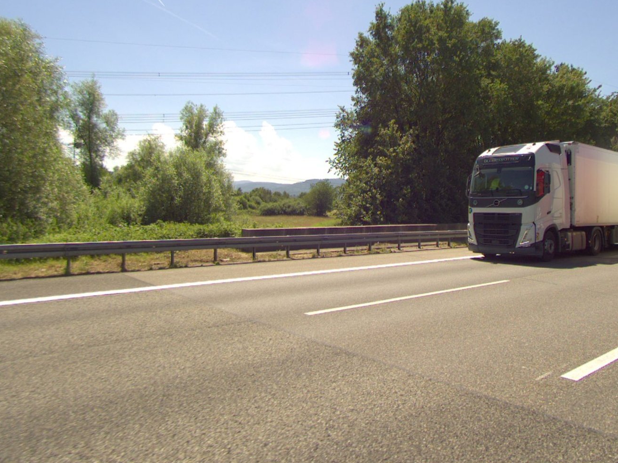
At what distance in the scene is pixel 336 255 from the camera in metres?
16.2

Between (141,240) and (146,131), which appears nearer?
(141,240)

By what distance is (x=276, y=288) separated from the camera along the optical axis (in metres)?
9.29

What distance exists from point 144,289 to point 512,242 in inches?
451

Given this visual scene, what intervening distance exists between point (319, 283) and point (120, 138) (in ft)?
129

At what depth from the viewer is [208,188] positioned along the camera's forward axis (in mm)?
32876

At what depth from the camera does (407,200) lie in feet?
85.1

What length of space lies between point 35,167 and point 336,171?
2742 centimetres

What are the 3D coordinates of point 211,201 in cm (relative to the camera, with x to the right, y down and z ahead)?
(-679, -199, 3298)

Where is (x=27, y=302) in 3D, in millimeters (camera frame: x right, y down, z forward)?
(-4624, 1119, 7959)

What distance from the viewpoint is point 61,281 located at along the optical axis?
33.3ft

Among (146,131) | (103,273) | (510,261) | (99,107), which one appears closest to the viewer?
(103,273)

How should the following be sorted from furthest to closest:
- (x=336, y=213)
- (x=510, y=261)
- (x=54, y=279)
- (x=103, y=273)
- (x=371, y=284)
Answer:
(x=336, y=213) > (x=510, y=261) > (x=103, y=273) > (x=54, y=279) > (x=371, y=284)

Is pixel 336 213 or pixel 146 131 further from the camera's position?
pixel 146 131

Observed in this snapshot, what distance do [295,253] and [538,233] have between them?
7.85m

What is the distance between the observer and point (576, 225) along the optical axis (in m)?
17.8

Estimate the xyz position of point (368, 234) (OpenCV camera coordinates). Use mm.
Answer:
(2294, 85, 17821)

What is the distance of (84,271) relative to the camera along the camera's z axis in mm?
11605

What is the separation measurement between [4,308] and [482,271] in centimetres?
1019

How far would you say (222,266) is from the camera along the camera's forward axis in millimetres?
12916

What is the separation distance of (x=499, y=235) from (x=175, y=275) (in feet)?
34.2

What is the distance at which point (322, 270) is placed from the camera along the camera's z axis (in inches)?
494

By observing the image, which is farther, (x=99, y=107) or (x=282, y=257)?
(x=99, y=107)
